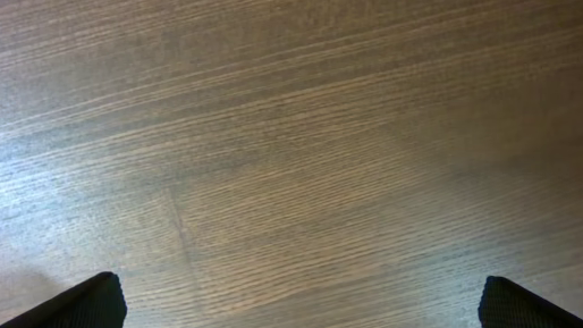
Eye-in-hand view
Q1. How far away does pixel x=1, y=263 sit from the point where this was shot? Use centimeters.
A1. about 25.8 cm

Q2. how far is it pixel x=1, y=263 to pixel x=182, y=194
Use centimeters.
A2. about 13.3 cm

Q3. How far into the scene is pixel x=524, y=14, counting from the camera? Use centimeters.
A3. about 24.7 cm

Q4. What's the camera's distance to pixel x=267, y=109? Use centimeters.
A4. about 25.1 cm

Q5. Would you say pixel x=52, y=252 sits under 59 cm away from the camera?
A5. yes

Q6. What's the z-distance of pixel x=488, y=16 from the camera? Use centimeters.
A6. about 24.7 cm

Q7. Pixel x=76, y=263 is how far from the camera? Use centimeters.
A7. about 26.0 cm

